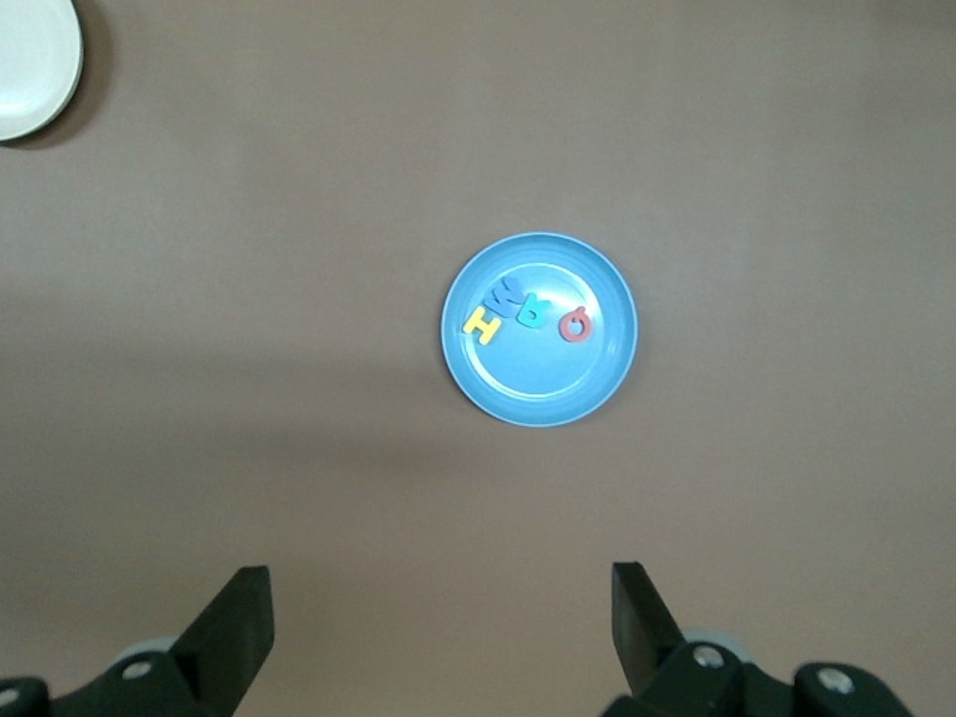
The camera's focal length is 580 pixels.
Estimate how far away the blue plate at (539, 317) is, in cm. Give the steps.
True size: about 19.8 cm
Edge pixels: (441, 330), (637, 330)
Size in pixels = 637 - 441 = 196 px
Distance from the camera = focal length * true size / size in pixels = 580 * 19.8 / 196 = 58.6 cm
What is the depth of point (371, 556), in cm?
63.7
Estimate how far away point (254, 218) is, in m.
0.608
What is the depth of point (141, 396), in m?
0.629
